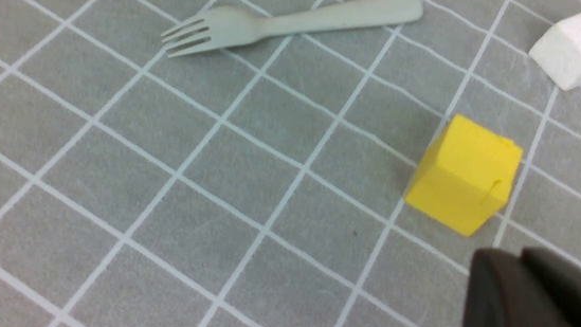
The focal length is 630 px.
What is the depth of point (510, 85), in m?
0.37
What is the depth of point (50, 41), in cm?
32.2
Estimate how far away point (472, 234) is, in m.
0.31
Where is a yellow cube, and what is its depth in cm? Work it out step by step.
Pixel: (465, 174)
Endpoints: (442, 224), (489, 130)
Apparent size = √((489 - 442)² + (224 - 130)²) = 105 px
Real size ≈ 5.0 cm
Depth = focal length × real size / apparent size = 630 × 5.0 / 105 = 30.0 cm
